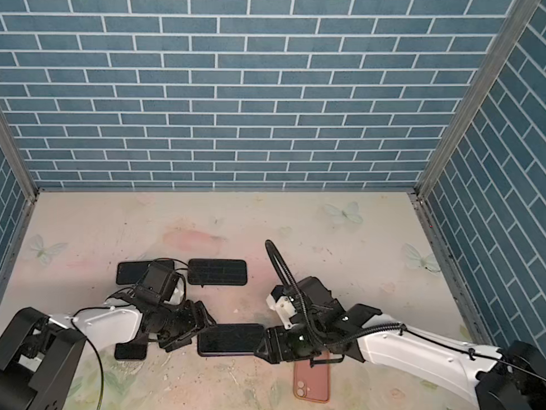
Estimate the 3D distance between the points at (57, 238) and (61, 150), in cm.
25.0
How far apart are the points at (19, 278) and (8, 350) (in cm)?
61.4
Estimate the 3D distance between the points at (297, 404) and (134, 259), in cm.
52.6
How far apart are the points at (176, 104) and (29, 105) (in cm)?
37.6
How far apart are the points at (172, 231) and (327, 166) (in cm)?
49.6
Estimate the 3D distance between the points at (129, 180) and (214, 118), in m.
0.346
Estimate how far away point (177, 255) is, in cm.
109.1
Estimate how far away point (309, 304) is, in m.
0.701
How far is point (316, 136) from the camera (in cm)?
113.1
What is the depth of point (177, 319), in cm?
81.5
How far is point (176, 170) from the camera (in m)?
1.220
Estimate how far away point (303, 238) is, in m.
1.122
